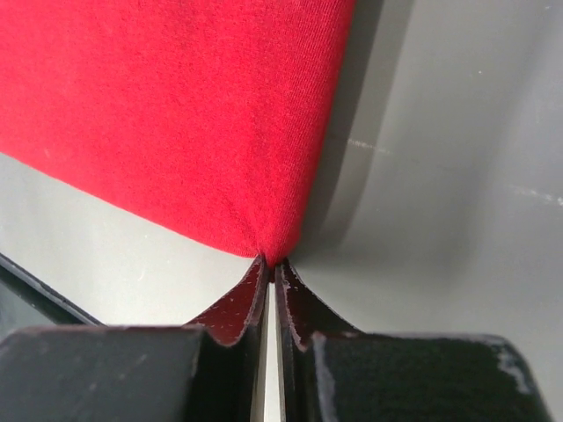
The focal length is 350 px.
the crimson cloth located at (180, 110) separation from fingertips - 7 cm.
